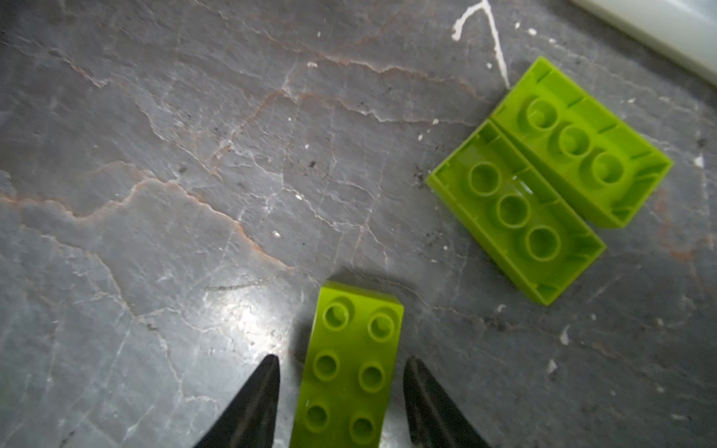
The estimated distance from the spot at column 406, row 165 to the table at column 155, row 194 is 0.117 metres.
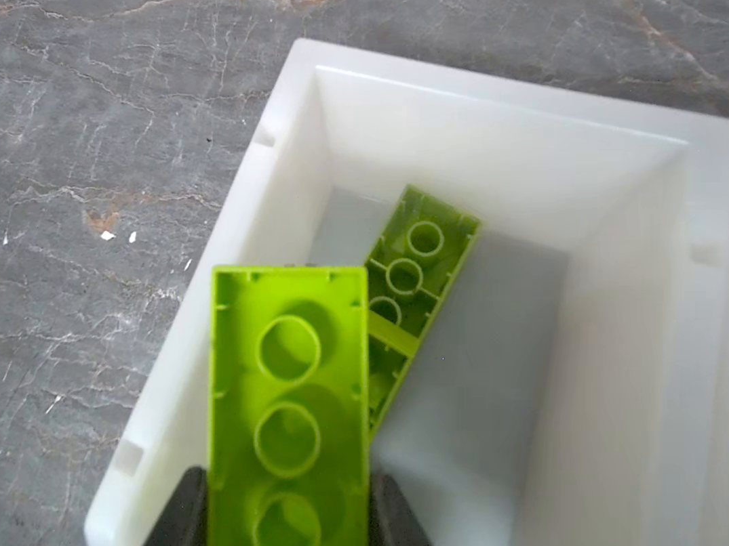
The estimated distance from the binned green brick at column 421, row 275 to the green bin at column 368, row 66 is 0.073 metres.
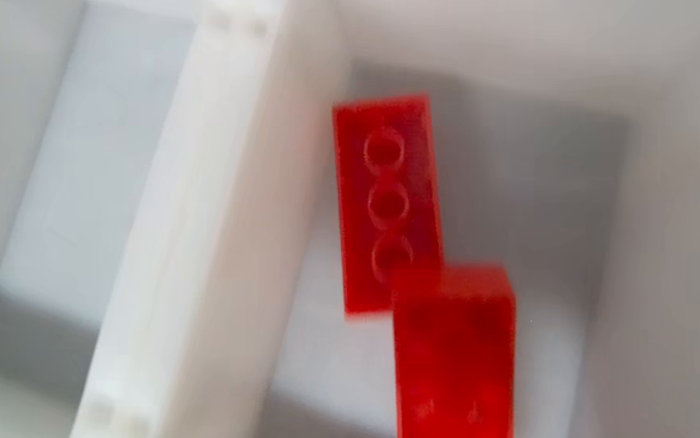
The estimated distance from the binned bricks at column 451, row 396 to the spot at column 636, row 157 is 0.090 metres.
